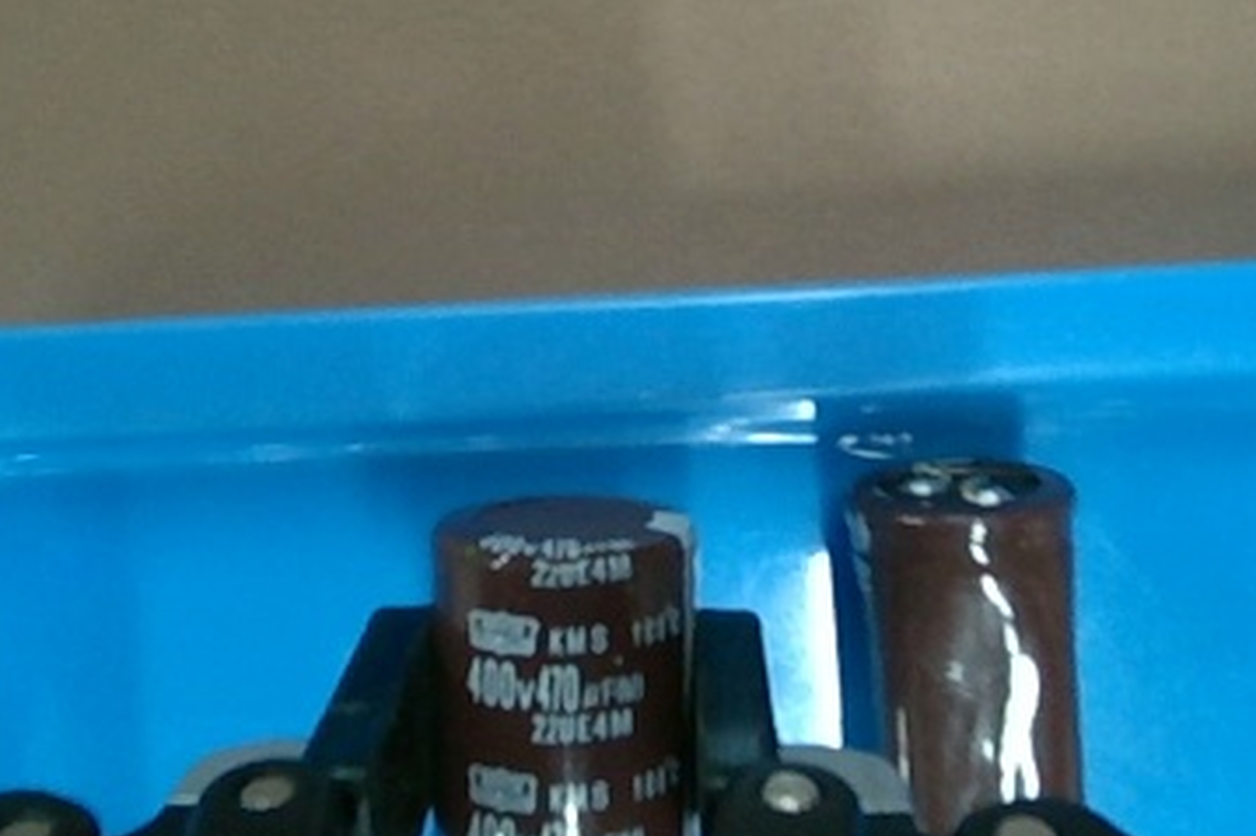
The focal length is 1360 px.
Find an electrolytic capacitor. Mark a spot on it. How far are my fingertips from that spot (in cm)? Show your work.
Where the fingertips would meet: pixel (559, 744), depth ≈ 16.4 cm
Electrolytic capacitor: pixel (963, 540), depth ≈ 16.9 cm
Ahead = object depth - fingertip depth = 16.9 - 16.4 = 0.5 cm
Right of the fingertips ≈ 5.0 cm
Down from the fingertips ≈ -2.4 cm
Distance = √(ahead² + right² + down²) = √(0.5² + 5.0² + (-2.4)²) = 5.6 cm
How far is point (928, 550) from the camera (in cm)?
17.0
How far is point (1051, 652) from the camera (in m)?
0.169
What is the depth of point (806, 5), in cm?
19.2
